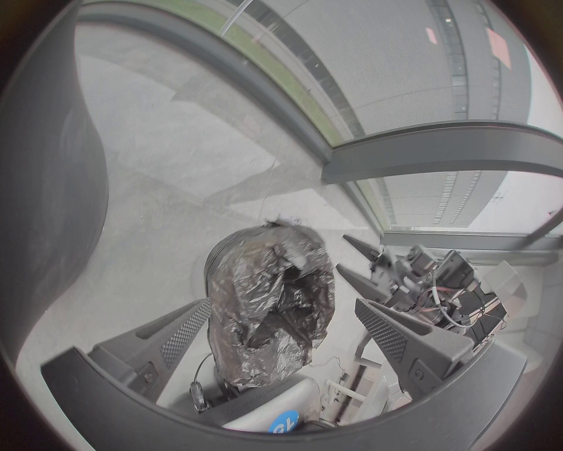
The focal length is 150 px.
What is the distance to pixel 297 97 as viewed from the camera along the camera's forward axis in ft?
1.35

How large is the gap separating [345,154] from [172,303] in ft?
2.46

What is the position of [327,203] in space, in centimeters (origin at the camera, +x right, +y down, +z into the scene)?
(21.3, -10.8, 67.7)

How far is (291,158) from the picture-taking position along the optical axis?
1.647 ft

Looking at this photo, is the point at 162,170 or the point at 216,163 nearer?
the point at 162,170

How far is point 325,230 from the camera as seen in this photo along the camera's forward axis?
2.225 ft

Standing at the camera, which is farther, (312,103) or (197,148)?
(312,103)

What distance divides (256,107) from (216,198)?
309 millimetres

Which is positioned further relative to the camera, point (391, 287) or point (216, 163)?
point (216, 163)

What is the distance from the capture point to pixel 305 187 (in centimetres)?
56.2

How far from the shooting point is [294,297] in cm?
27.9

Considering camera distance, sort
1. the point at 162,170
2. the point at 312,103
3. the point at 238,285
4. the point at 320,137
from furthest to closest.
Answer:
the point at 320,137
the point at 312,103
the point at 162,170
the point at 238,285

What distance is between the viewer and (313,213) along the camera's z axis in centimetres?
60.2

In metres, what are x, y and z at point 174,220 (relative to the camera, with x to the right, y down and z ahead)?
(-0.222, -0.013, 0.276)

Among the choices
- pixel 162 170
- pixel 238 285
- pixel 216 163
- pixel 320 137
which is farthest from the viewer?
pixel 320 137

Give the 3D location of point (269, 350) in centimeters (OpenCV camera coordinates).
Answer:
(-1.8, 18.3, 18.8)

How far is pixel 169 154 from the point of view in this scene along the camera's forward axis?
0.827 ft

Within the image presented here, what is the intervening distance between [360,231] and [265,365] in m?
1.06

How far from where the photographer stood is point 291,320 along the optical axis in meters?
0.28

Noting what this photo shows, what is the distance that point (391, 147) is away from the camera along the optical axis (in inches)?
16.91

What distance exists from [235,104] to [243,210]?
11.88 inches

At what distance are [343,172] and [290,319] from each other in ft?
1.77

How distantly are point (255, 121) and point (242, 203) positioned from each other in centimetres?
24.9
